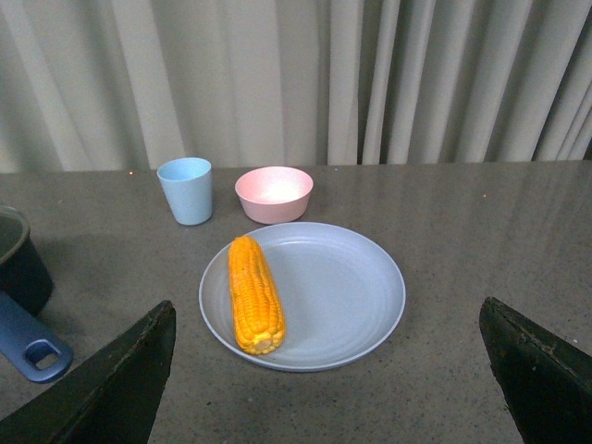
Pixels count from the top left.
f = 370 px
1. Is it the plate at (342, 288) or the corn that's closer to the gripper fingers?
the corn
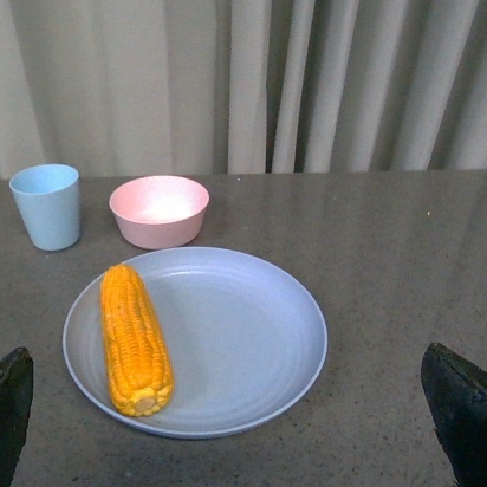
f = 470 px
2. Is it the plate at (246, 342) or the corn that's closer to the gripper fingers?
the corn
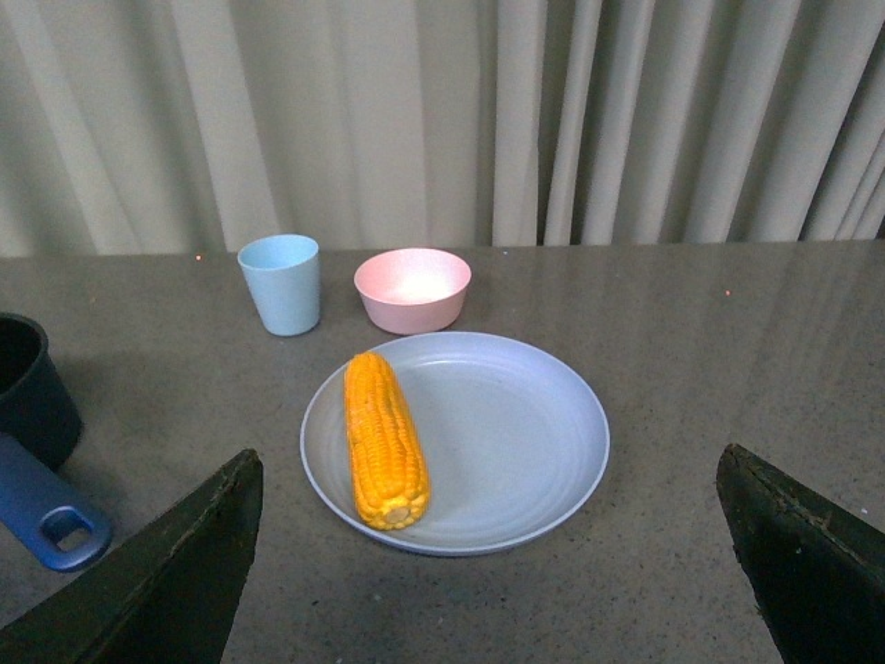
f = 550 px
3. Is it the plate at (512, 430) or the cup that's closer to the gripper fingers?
the plate
